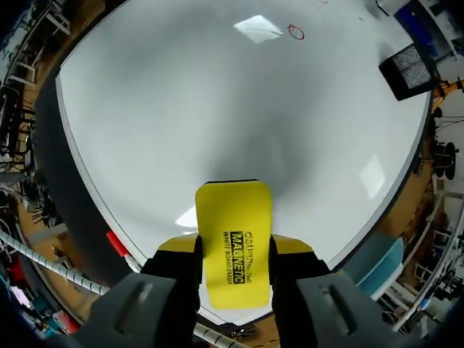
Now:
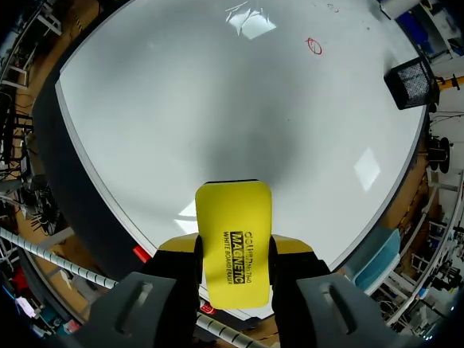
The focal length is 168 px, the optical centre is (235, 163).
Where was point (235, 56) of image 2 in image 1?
[211, 44]
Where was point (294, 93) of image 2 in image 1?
[270, 76]
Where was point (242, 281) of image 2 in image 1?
moved
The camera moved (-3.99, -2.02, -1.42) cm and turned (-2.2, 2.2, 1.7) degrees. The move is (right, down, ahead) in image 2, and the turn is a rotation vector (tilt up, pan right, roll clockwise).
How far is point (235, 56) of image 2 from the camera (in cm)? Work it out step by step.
Same point in image 1: (211, 44)
Lens distortion: too large to triangulate
Estimated depth ≈ 17.0 cm
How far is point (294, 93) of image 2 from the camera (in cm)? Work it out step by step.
Same point in image 1: (270, 76)
Lens distortion: too large to triangulate
Estimated depth ≈ 17.6 cm
